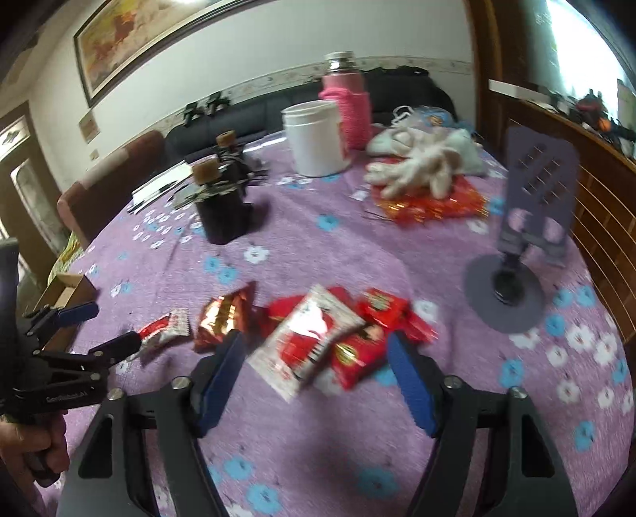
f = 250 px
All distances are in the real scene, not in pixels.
Measure pixel (x=179, y=133) to pixel (x=108, y=300), straight line.
=> 1515 mm
What's the depth to pixel (x=179, y=133)?
=> 1261 mm
Between pixel (x=353, y=448) and pixel (x=340, y=205), which is at greater depth?
=> Pixel (x=340, y=205)
what's the gap in depth from pixel (x=108, y=300) to pixel (x=419, y=68)
=> 728 mm
Find the distance between pixel (x=264, y=79) and the camera.
=> 1191 mm
Could you estimate how far pixel (x=392, y=335) is from the camera?
=> 109 mm
Measure the straight-line distance from pixel (x=353, y=448) to pixel (x=264, y=79).
=> 1725 mm
